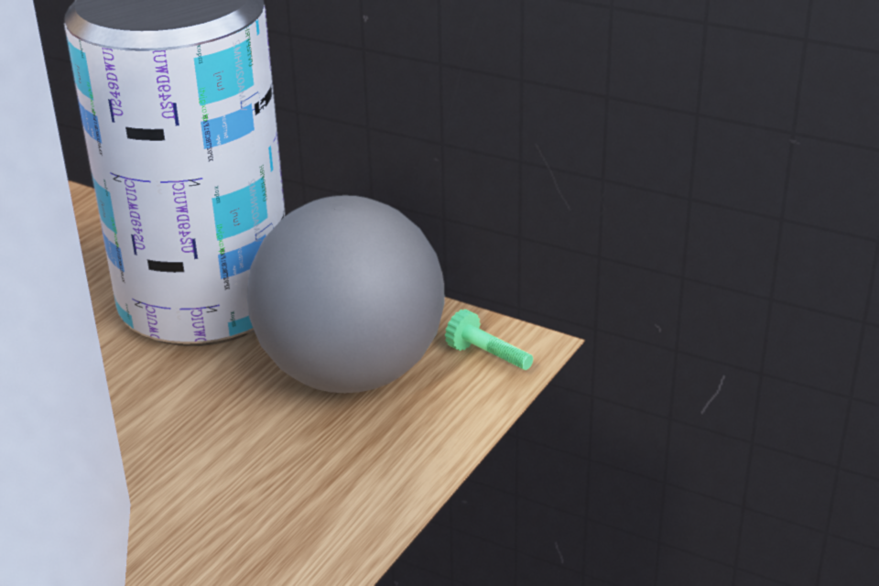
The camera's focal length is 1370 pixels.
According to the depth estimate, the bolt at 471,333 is 48.6 cm from the camera.
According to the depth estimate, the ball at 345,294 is 43.1 cm from the camera.
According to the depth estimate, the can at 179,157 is 45.2 cm from the camera.
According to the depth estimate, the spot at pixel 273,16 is 67.5 cm from the camera.
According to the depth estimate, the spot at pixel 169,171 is 45.5 cm from the camera.
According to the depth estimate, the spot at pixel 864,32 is 53.9 cm from the camera.
